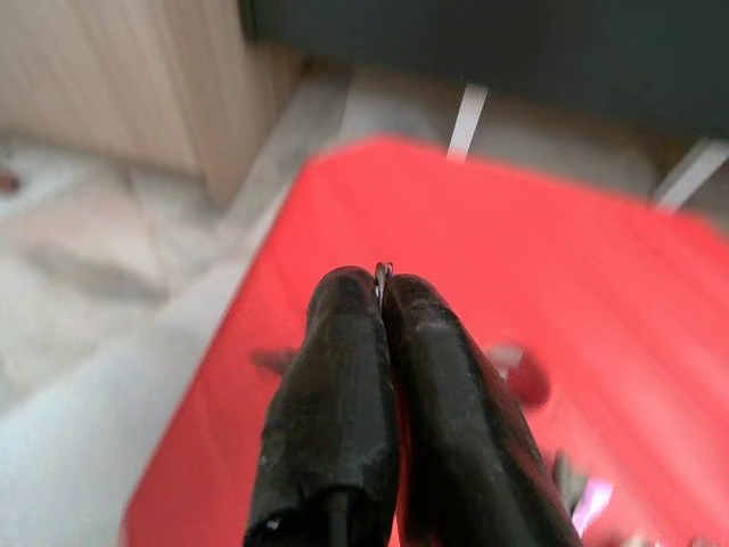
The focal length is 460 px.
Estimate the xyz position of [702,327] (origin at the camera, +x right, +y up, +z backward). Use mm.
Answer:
(160, -26, -216)

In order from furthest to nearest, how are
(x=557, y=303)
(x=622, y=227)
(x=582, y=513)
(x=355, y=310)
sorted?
(x=622, y=227) > (x=557, y=303) > (x=582, y=513) > (x=355, y=310)

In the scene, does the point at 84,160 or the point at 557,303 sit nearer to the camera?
the point at 557,303

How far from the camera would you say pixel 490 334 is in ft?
0.675

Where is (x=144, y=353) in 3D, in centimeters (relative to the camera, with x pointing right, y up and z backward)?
(-30.9, -11.7, -65.3)

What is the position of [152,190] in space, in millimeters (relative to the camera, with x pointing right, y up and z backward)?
(-375, 143, -821)

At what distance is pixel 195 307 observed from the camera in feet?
2.293

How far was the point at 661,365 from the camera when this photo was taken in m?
0.204

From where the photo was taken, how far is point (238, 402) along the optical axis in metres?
0.183

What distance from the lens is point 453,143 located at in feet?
2.825

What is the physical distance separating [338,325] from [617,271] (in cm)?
21.0

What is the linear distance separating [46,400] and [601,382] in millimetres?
678

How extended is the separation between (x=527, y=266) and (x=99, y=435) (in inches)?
23.39

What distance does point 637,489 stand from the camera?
0.174m

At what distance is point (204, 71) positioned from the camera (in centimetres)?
60.8

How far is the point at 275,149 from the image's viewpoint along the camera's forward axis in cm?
88.2

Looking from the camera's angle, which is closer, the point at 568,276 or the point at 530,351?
the point at 530,351

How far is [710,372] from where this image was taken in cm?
20.4

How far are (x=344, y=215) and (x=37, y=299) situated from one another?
663 millimetres

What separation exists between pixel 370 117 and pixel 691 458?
86.3 cm

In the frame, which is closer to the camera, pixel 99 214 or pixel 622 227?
pixel 622 227

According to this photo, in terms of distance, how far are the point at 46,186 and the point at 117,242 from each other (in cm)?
19.8

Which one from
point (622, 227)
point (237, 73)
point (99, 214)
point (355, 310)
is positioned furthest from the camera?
point (99, 214)
